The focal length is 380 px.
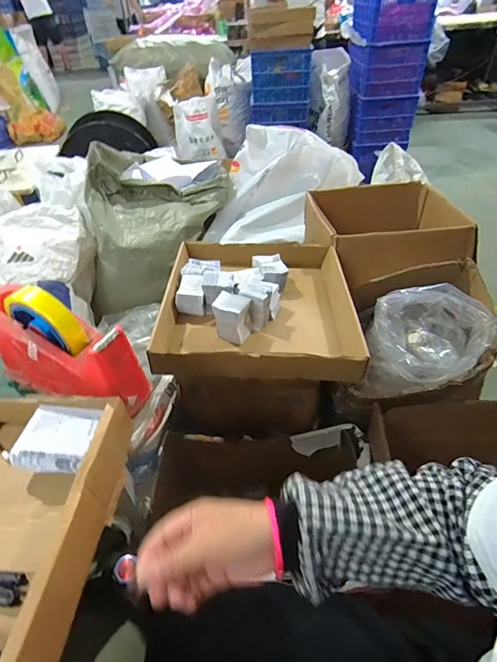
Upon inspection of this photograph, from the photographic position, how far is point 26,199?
180.4 centimetres

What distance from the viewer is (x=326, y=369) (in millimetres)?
643

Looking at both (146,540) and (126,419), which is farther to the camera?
(126,419)

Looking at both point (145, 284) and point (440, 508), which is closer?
point (440, 508)

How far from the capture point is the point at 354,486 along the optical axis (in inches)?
13.90

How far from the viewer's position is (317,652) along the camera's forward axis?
0.399m

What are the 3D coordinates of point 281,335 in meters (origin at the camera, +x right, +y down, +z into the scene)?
(0.063, 0.009, 0.751)

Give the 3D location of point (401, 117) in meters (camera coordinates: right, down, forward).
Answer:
(0.920, -1.292, 2.305)

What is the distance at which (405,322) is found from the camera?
805 millimetres

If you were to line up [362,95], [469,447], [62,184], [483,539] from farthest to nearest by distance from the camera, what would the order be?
1. [362,95]
2. [62,184]
3. [469,447]
4. [483,539]

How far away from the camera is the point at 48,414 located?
38.7 centimetres

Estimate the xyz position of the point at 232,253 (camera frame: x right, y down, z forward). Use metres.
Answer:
(-0.041, -0.188, 0.922)

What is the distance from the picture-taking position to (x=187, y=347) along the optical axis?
71.5 cm

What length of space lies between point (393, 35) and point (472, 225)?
1873mm

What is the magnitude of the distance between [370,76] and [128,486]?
2479mm

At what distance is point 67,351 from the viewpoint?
40.8 cm

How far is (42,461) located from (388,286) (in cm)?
73.6

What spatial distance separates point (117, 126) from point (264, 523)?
6.337 feet

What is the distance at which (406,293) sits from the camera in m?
0.767

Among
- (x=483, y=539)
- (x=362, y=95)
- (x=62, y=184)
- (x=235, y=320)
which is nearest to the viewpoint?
(x=483, y=539)

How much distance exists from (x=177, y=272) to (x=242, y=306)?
19.6 centimetres

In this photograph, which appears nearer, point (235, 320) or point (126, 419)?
point (126, 419)

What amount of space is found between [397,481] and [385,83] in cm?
255.3
